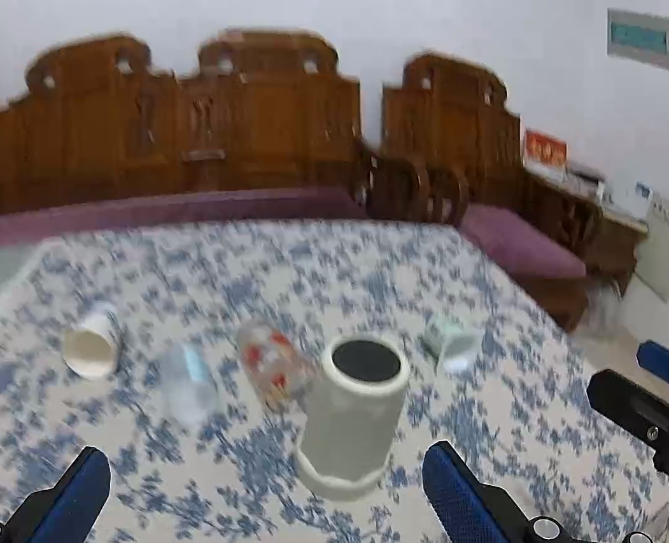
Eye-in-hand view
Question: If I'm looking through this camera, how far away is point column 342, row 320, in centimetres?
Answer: Point column 342, row 320 sits about 55.9 centimetres away.

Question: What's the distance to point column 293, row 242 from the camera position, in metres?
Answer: It's roughly 0.778 metres from the lens.

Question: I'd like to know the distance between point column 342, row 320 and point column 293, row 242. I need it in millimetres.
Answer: 269 millimetres

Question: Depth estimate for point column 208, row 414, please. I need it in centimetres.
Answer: The camera is 37.1 centimetres from point column 208, row 414.

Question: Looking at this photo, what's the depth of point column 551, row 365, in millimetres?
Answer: Approximately 533 millimetres.

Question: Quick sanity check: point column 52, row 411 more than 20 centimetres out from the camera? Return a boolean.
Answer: True

